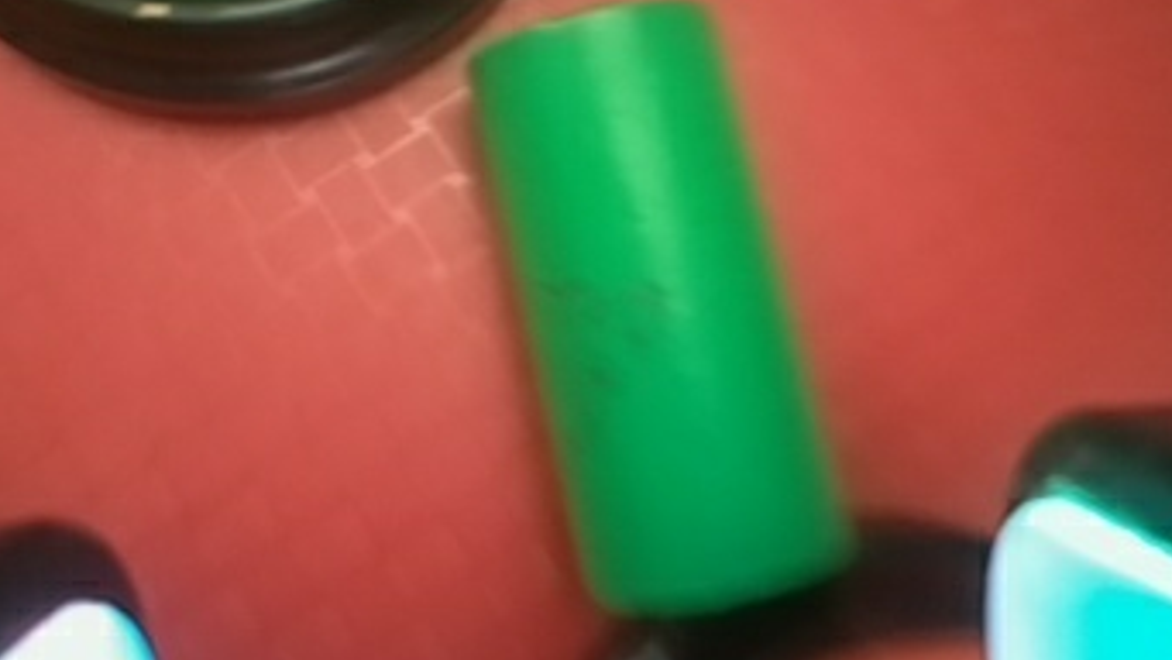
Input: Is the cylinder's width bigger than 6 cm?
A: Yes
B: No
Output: B: No
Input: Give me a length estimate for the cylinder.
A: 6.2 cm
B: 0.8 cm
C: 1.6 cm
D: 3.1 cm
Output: A: 6.2 cm
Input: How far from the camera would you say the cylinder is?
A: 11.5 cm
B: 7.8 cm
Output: A: 11.5 cm
